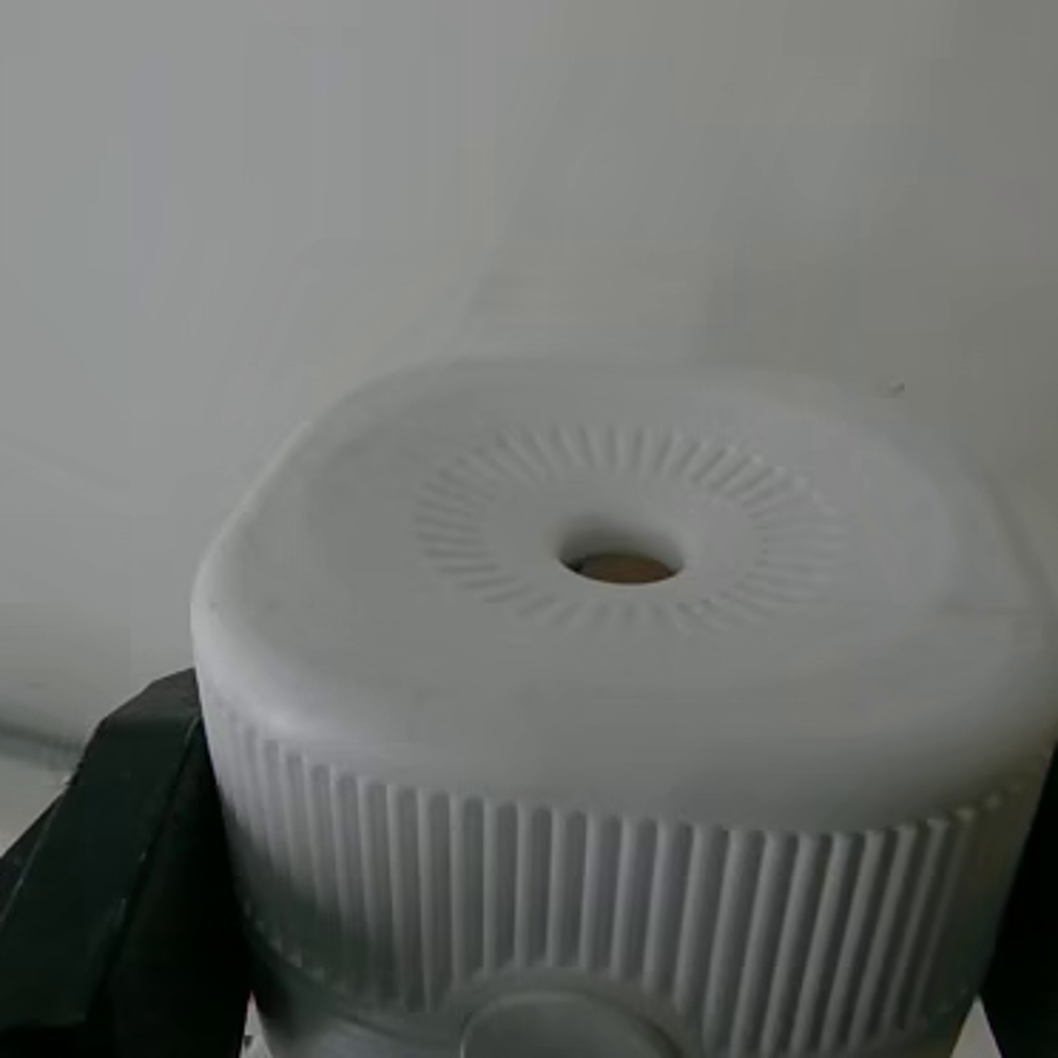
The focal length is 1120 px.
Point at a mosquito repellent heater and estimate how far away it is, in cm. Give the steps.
Position in the image: (638, 686)
Opposite edges: (213, 754), (1027, 819)
Size in the image = √((1027 − 213)² + (819 − 754)²) = 817 px
Actual size ≈ 5.0 cm
Distance = focal length × actual size / size in the image = 1120 × 5.0 / 817 = 6.9 cm
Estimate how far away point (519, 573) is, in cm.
7.2
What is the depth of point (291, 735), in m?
0.063
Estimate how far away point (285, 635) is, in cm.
6.6
